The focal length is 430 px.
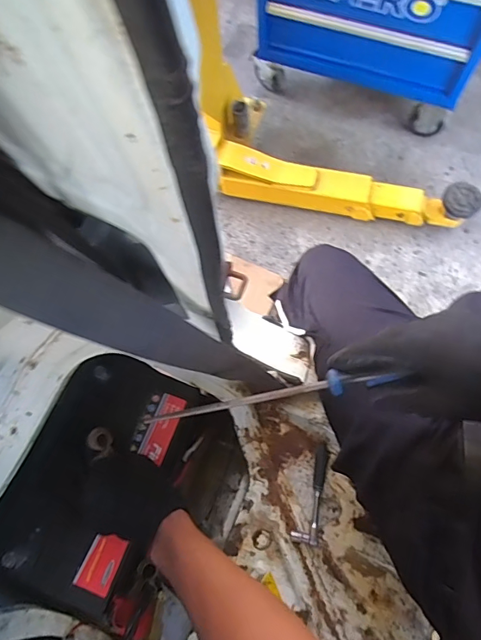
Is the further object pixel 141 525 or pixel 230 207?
pixel 230 207

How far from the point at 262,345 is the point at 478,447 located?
290mm

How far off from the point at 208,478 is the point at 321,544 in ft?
0.64

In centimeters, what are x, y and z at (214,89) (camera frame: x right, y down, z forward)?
(-8.2, -73.8, 138.5)

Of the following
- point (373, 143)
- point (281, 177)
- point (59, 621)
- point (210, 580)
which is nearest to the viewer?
point (210, 580)

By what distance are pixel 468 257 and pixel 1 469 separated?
139.2 centimetres

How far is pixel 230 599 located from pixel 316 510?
0.24 metres

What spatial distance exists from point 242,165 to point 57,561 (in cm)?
113.0

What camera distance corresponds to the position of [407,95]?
135.3 cm

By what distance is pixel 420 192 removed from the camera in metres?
1.34

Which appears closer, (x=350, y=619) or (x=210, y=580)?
(x=210, y=580)

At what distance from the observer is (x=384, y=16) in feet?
3.82

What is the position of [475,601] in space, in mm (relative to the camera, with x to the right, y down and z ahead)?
(178, 213, 330)

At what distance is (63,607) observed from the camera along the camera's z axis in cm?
54.7

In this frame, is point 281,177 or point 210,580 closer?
point 210,580

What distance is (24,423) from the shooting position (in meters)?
0.49

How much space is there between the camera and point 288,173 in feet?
4.40

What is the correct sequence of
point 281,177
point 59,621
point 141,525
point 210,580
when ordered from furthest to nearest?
point 281,177 → point 59,621 → point 141,525 → point 210,580

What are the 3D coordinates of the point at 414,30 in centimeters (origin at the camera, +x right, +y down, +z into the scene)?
(46.9, -78.2, 117.1)

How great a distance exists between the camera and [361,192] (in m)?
1.34

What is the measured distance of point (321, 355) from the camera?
1.916 ft

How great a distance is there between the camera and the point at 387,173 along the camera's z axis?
58.49 inches

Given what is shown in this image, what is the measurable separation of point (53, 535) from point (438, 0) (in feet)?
4.59
